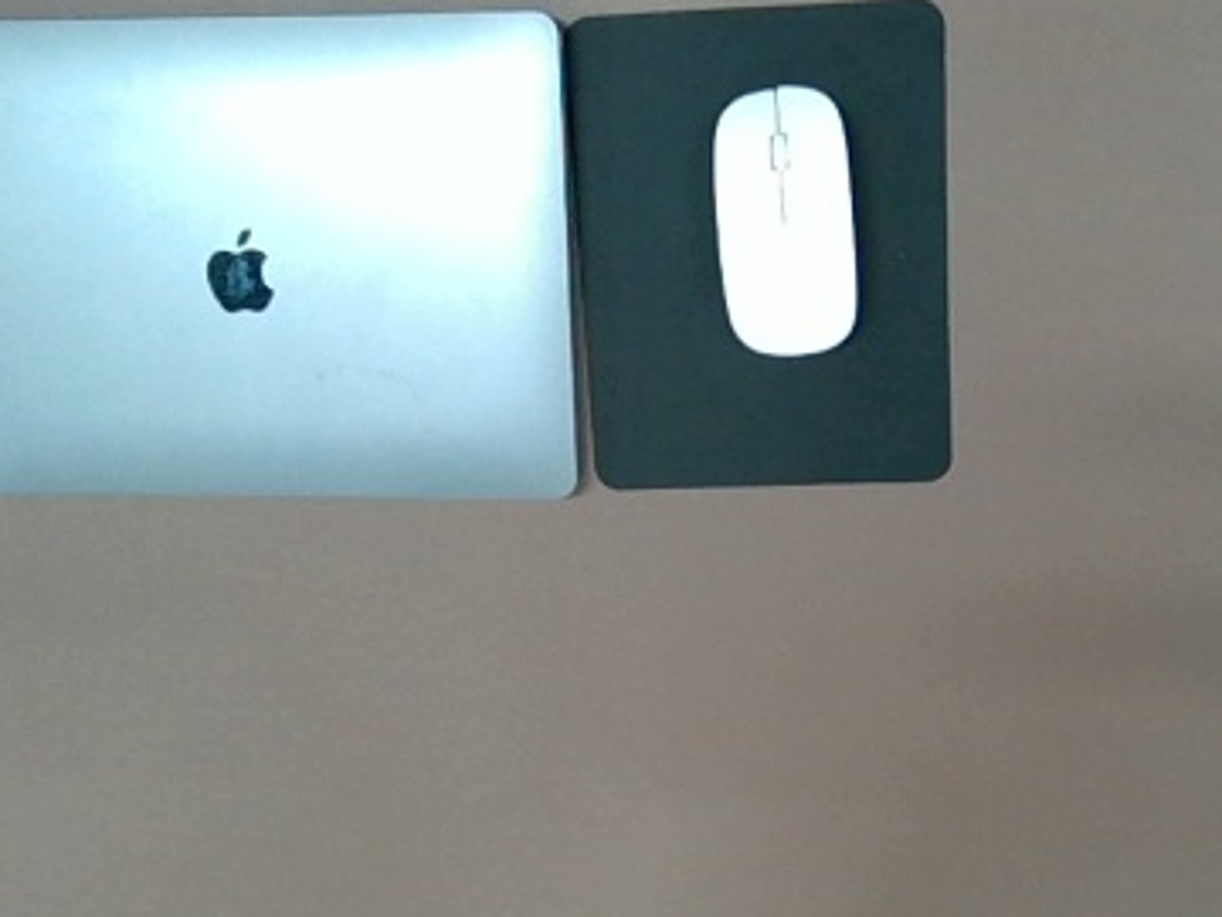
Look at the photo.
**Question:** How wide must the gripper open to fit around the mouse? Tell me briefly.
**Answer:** It's about 0.057 metres across.

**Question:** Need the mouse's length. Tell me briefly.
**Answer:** Roughly 0.114 metres.

